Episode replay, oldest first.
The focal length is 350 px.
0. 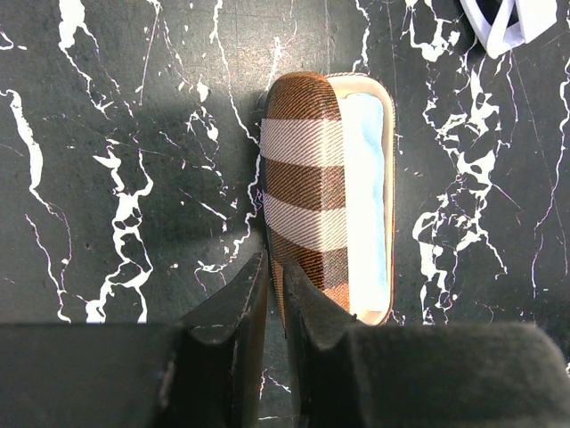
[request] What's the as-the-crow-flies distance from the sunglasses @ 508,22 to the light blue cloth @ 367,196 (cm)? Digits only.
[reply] 12.3
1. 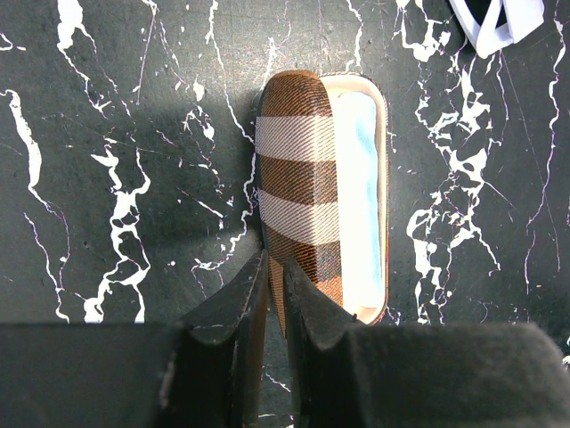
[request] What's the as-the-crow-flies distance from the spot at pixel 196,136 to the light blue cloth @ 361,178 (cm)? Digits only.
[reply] 9.8
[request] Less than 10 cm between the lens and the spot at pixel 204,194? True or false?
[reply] false
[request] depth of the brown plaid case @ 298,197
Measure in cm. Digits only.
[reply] 13.4
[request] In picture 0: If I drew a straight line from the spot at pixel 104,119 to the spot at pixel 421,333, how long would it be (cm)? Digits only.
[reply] 19.0
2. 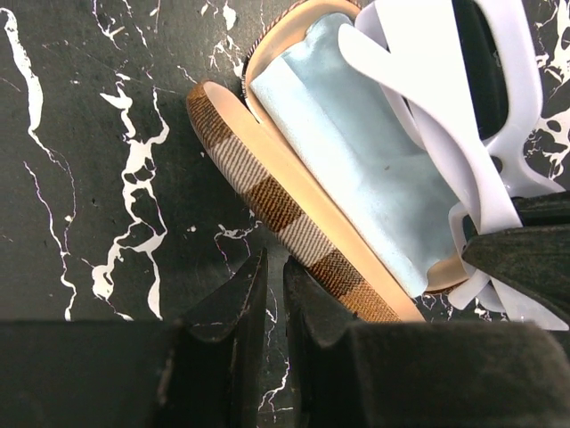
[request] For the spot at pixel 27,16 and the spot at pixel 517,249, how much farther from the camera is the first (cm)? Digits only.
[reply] 3.5
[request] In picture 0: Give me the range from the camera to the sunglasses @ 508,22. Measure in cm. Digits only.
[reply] 19.1
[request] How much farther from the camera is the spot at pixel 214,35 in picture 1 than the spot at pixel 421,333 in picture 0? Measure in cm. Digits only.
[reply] 14.8
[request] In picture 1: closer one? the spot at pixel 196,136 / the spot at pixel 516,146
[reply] spot at pixel 196,136
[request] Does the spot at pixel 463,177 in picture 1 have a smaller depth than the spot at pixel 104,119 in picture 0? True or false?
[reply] false
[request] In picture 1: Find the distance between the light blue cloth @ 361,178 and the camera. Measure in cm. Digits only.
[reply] 20.7
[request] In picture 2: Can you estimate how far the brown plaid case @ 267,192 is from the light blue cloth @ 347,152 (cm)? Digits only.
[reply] 8.2
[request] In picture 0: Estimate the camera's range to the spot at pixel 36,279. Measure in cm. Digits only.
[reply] 19.9
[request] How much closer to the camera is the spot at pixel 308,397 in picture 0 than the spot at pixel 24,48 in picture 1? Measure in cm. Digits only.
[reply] 10.6
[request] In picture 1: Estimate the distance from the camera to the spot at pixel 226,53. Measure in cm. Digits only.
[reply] 18.5
